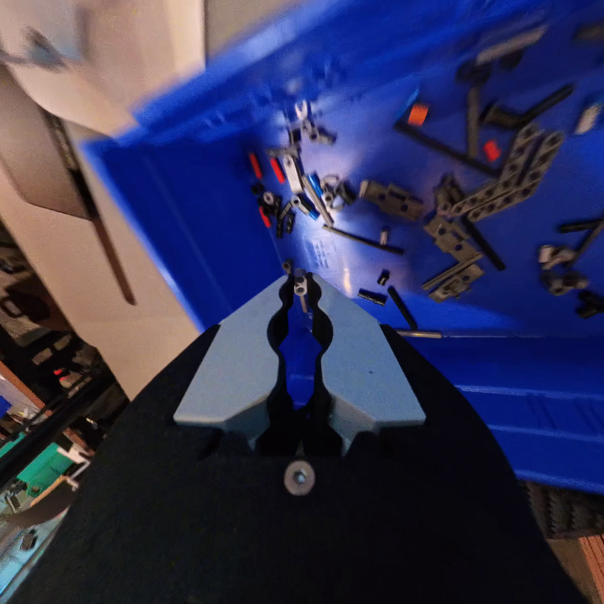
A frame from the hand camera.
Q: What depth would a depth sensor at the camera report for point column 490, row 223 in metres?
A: Approximately 0.162 m
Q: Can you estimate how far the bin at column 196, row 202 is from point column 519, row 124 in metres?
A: Approximately 0.177 m
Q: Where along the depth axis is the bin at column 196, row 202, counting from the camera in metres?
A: Approximately 0.150 m
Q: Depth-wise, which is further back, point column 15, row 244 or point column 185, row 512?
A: Point column 15, row 244
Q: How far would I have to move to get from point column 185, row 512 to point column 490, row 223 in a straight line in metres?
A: Approximately 0.203 m
